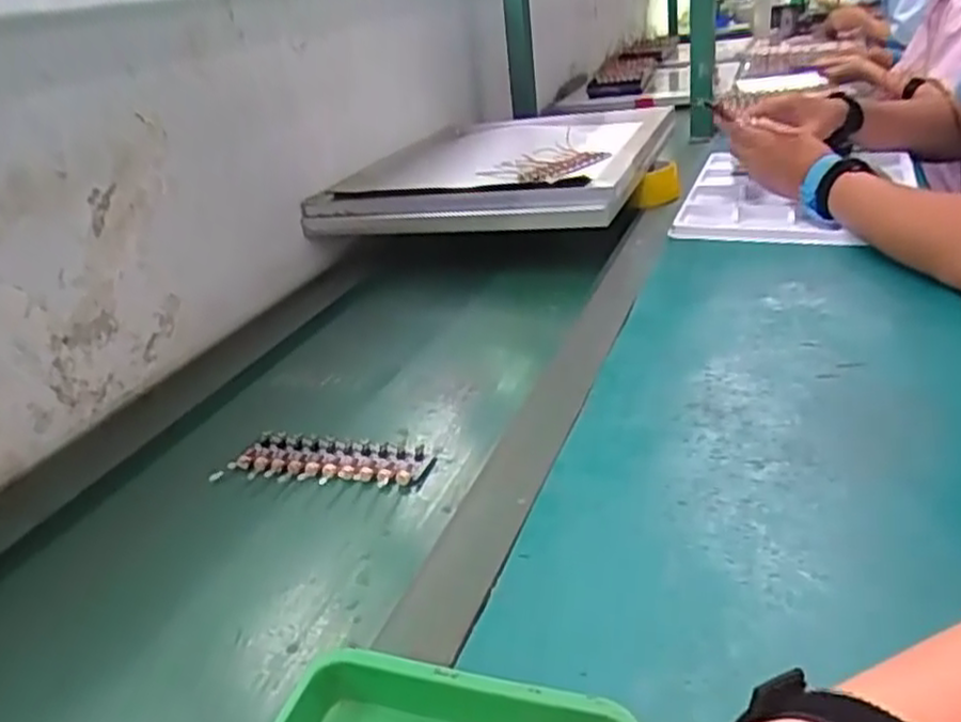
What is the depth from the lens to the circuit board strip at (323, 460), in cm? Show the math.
Opposite edges: (230, 460), (433, 468)
Real span across the view ≈ 16.2 cm
Span in pixels = sqrt((433 - 230)^2 + (468 - 460)^2) = 203 px
Focal length ≈ 790 px
Depth = focal length * real span / span in pixels = 790 * 16.2 / 203 = 63.0 cm
